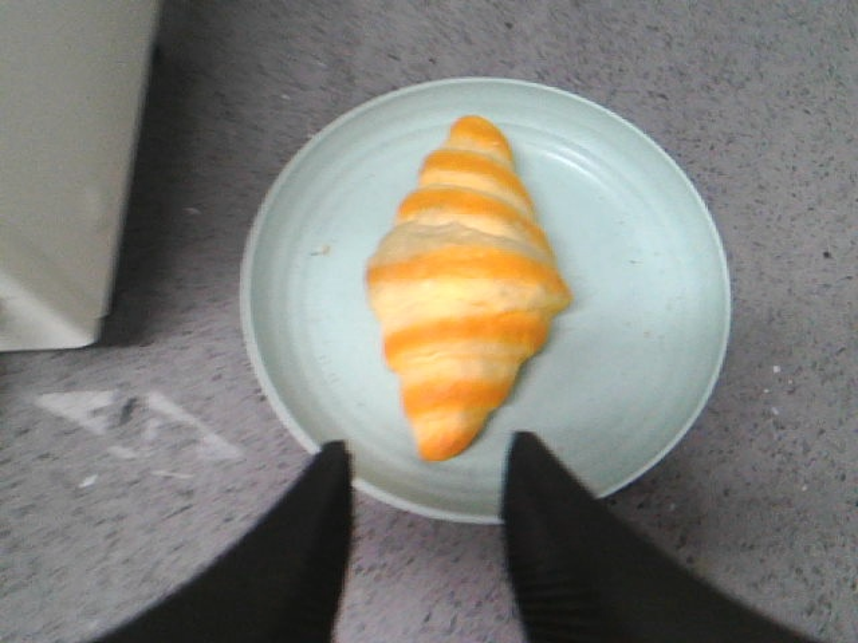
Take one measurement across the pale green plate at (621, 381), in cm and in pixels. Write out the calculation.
Physical span ≈ 20.2 cm
Edge pixels: (249, 354), (719, 238)
Span in the image = √((719 − 249)² + (354 − 238)²) = 484 px
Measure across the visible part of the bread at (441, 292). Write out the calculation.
Physical span ≈ 7.7 cm
Edge pixels: (376, 315), (552, 254)
Span in the image = √((552 − 376)² + (315 − 254)²) = 186 px
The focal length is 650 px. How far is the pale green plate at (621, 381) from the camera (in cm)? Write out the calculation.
Depth = focal length × physical span / span in the image = 650 × 20.2 / 484 = 27.1 cm
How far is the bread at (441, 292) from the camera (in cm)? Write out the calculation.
Depth = focal length × physical span / span in the image = 650 × 7.7 / 186 = 26.9 cm
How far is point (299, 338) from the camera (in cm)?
28.6
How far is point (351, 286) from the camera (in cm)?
30.0
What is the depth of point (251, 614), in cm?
6.5
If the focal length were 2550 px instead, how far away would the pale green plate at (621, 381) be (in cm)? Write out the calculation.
Depth = focal length × physical span / span in the image = 2550 × 20.2 / 484 = 106.4 cm
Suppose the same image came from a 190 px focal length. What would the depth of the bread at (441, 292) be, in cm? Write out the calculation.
Depth = focal length × physical span / span in the image = 190 × 7.7 / 186 = 7.9 cm
